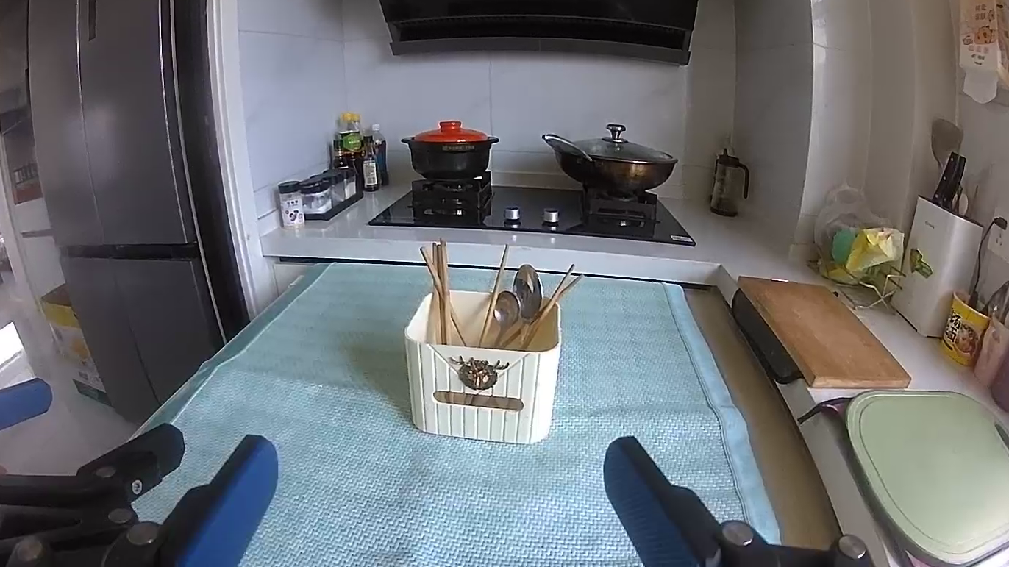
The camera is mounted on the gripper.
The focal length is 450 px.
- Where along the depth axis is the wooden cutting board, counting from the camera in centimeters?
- Approximately 50.2 cm.
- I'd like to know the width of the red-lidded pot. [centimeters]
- Approximately 20.5 cm.
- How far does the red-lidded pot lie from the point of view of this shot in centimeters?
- Approximately 107.5 cm.
